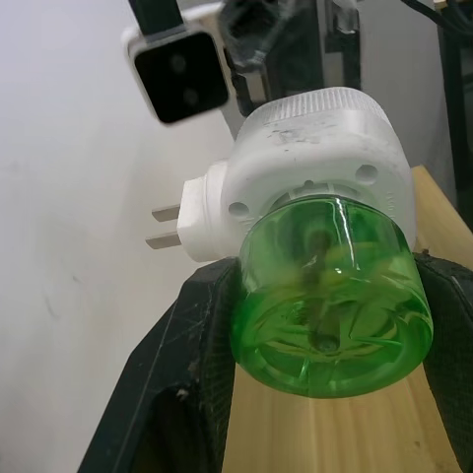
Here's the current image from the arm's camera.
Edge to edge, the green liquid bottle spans 36 millimeters.
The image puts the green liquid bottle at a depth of 79 millimeters.
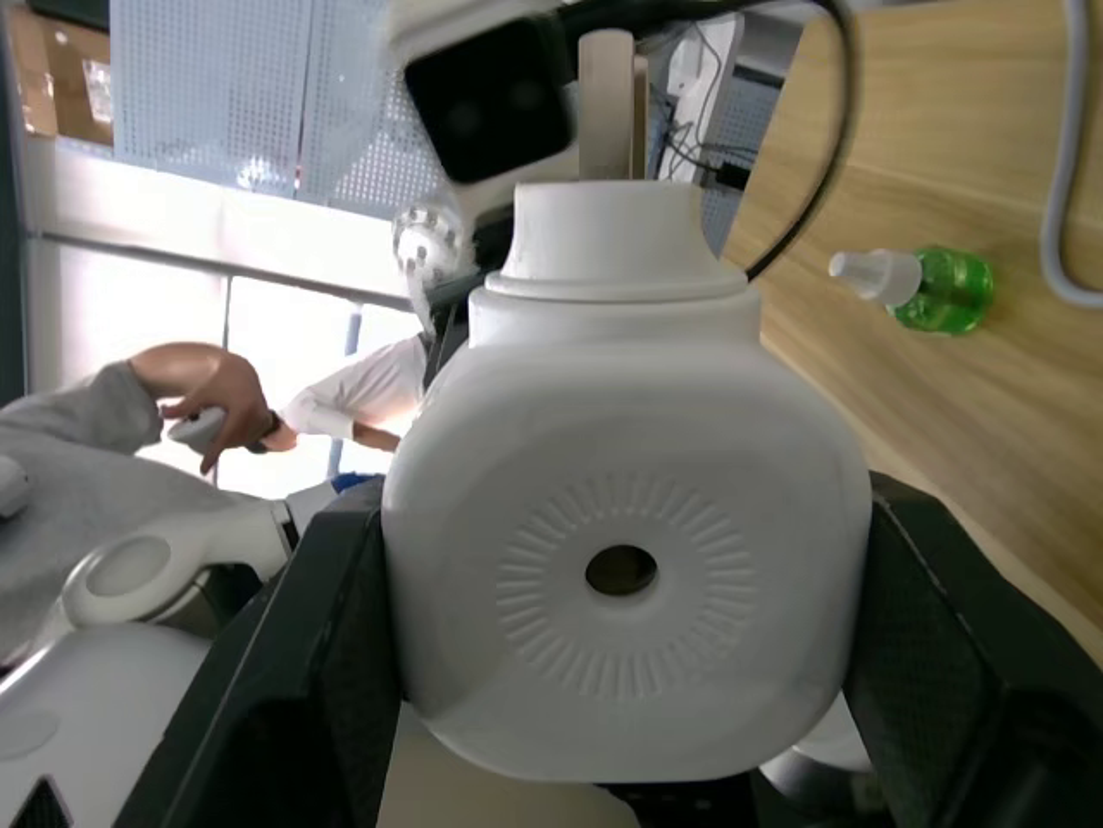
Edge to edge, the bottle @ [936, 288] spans 42 millimeters.
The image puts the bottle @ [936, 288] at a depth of 357 millimeters.
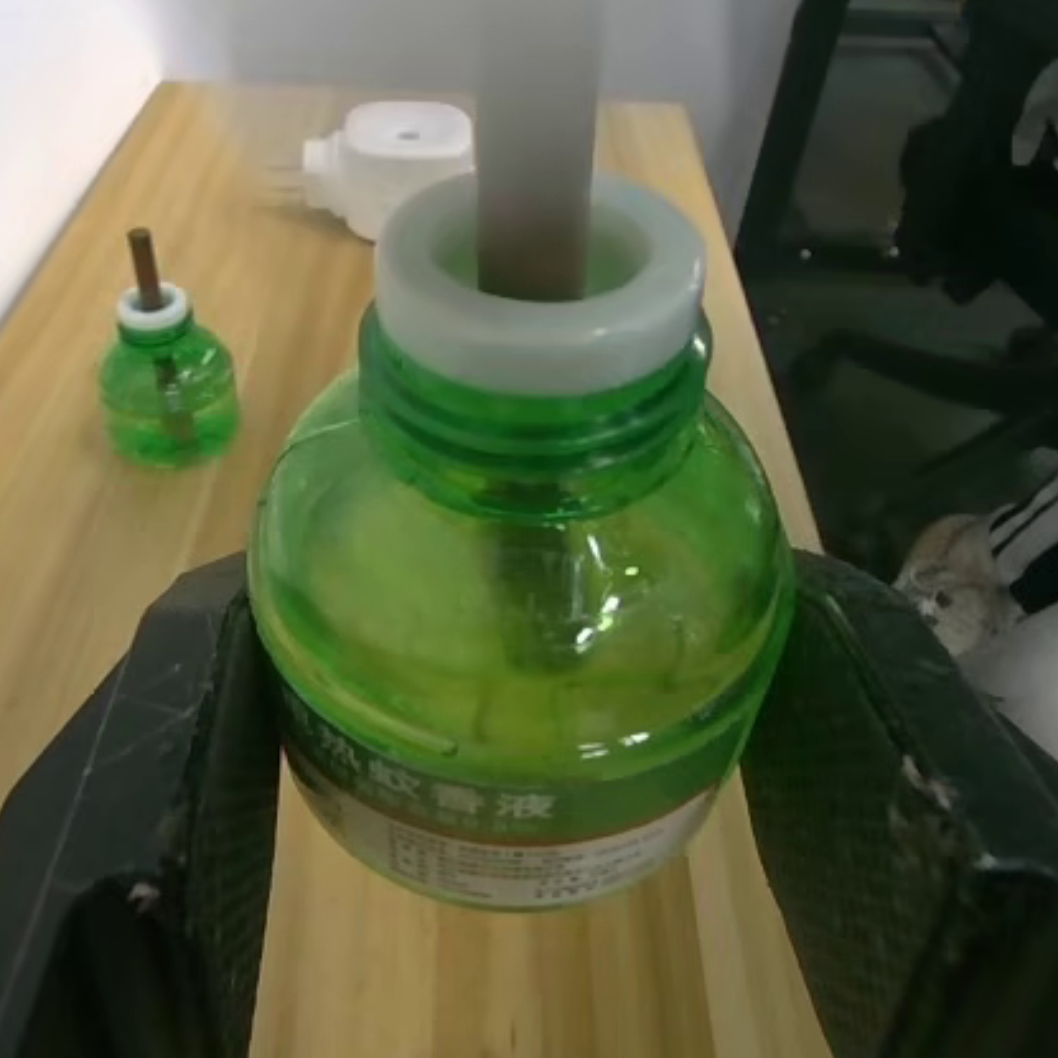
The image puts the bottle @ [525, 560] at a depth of 69 millimeters.
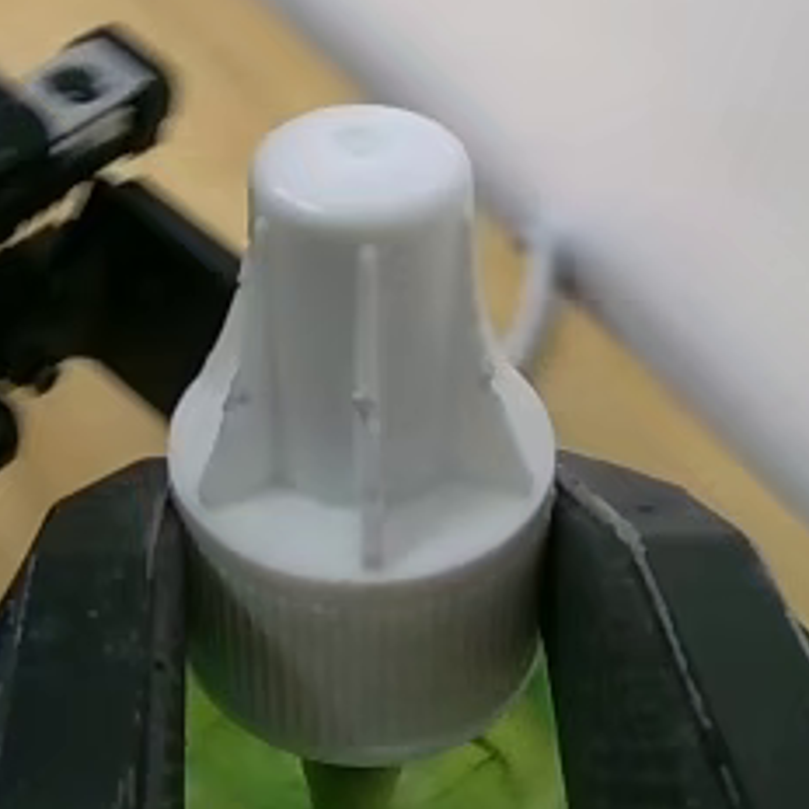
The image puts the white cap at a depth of 83 millimeters.
